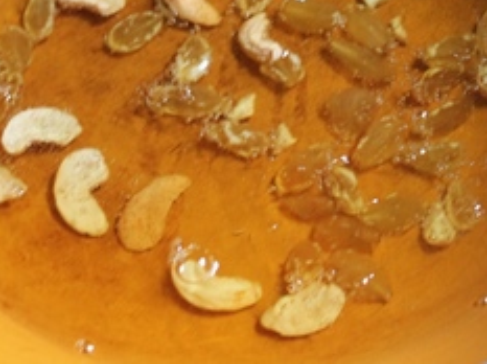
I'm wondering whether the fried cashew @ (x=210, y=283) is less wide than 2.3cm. Yes.
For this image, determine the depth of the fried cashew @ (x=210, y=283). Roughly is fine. 44cm.
